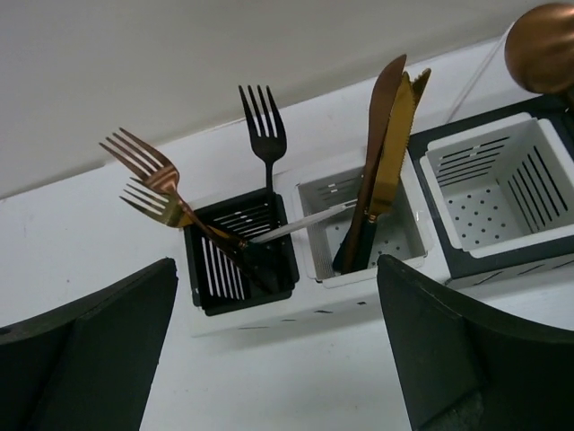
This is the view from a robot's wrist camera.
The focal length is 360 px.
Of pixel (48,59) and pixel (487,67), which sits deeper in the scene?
pixel (487,67)
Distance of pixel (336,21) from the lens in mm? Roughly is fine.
354 millimetres
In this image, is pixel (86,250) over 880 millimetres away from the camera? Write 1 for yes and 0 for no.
0
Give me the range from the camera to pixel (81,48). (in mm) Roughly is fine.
327 millimetres
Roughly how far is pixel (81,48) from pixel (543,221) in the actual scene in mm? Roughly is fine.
426 millimetres
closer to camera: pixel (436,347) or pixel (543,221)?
pixel (436,347)
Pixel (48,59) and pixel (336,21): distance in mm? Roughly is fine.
281 millimetres
